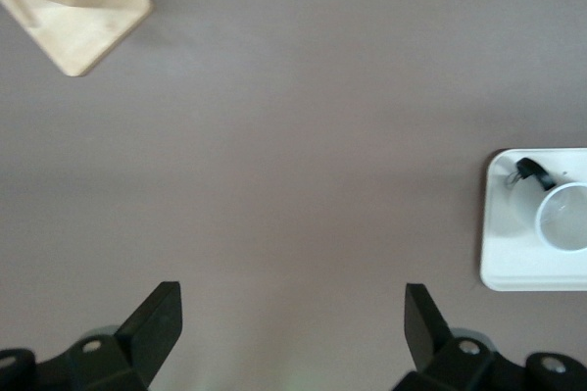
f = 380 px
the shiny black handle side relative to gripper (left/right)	right
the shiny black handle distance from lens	49 cm
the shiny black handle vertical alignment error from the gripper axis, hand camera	up 2 cm
